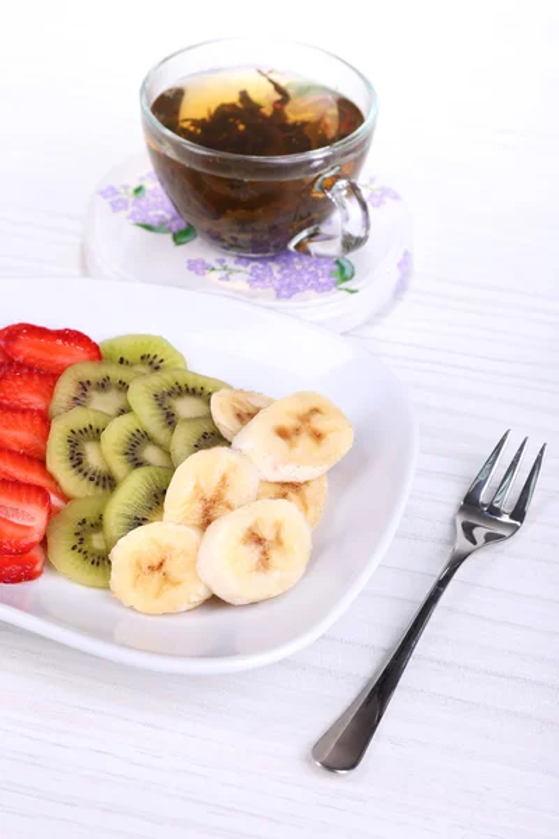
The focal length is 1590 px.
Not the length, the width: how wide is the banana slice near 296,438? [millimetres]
Approximately 30 millimetres.
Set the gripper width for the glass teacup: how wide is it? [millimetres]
That'd be about 94 millimetres.
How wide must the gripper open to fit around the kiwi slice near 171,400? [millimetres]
Maybe 35 millimetres.
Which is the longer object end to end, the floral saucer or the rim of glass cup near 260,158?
Looks like the floral saucer.
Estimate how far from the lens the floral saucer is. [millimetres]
It's 696 millimetres away.
